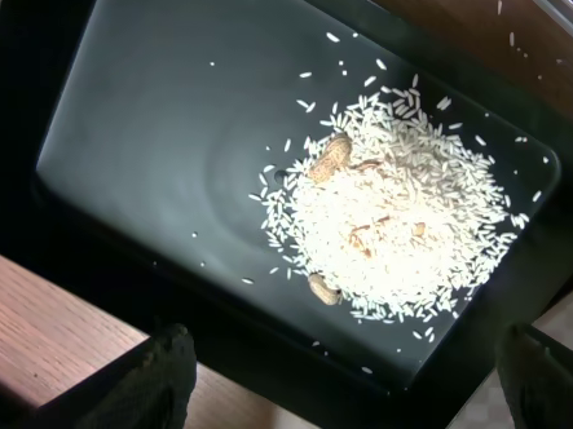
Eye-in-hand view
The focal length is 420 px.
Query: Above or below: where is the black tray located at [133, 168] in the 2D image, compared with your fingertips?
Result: Above
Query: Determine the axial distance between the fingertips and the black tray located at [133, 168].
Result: 142 mm
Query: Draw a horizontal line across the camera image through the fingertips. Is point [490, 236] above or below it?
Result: Above
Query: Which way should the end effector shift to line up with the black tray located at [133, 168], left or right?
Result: Left
